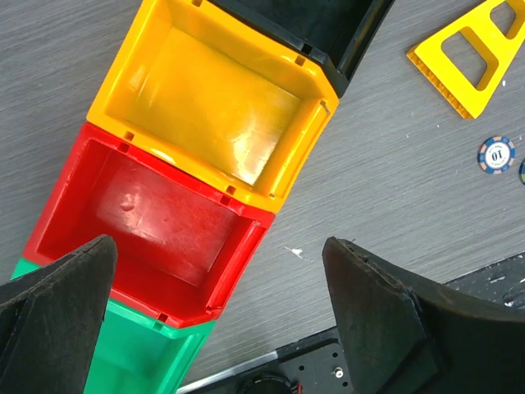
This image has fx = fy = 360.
<question>left or right of the jaws: the coloured bins located at (x=154, y=213)
(A) right (B) left</question>
<answer>(B) left</answer>
<question>find the forward offset of the coloured bins located at (x=154, y=213) from the fingertips along the approach axis
(A) 13.5 centimetres (B) 27.6 centimetres (C) 56.4 centimetres</question>
<answer>(A) 13.5 centimetres</answer>
